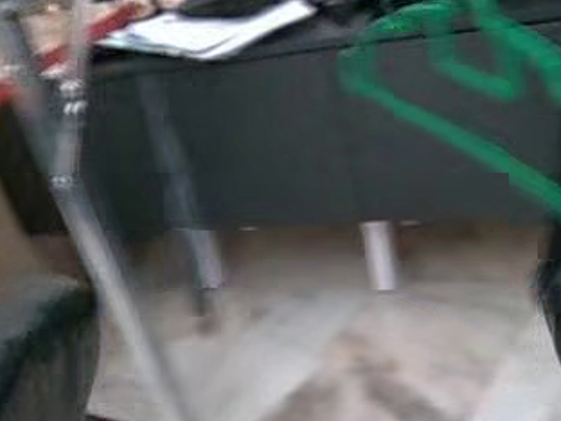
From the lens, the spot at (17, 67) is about 56.4 centimetres away.
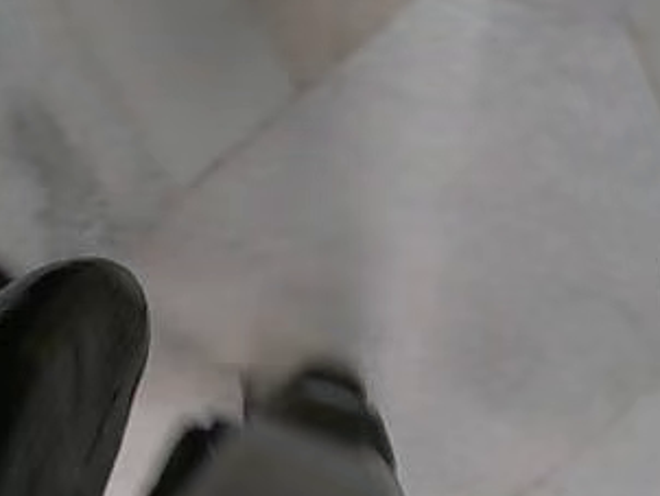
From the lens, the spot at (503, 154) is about 61.6 centimetres away.
